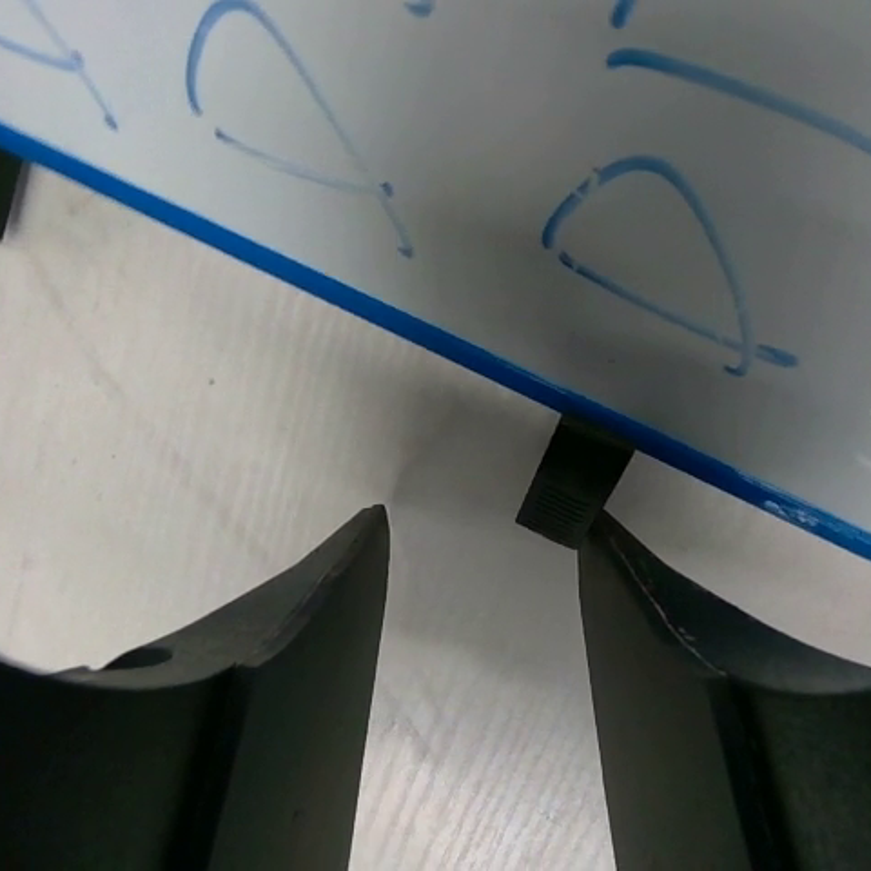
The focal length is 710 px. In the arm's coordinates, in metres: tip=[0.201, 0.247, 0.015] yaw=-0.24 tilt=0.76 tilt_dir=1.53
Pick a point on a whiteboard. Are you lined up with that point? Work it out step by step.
Whiteboard: pixel (752, 234)
Where the gripper would land if lowered vertically: (488, 517)
Offset right in the image ≈ 0.053 m
Offset up in the image ≈ 0.059 m
Image right, in the arm's axes = (cos(yaw), sin(yaw)) = (cos(-0.24), sin(-0.24)) = (0.971, -0.238)
Image up, in the arm's axes = (-sin(yaw), cos(yaw)) = (0.238, 0.971)
Move = offset right × image right + offset up × image up = 0.053 × (0.971, -0.238) + 0.059 × (0.238, 0.971) = (0.066, 0.045) m
Goal = tip + move = (0.201, 0.247) + (0.066, 0.045) = (0.267, 0.292) m
Length of the move = √(0.066² + 0.045²) = 0.080 m
Lined up (within 0.02 m)? 0.080 ≥ 0.02, so no
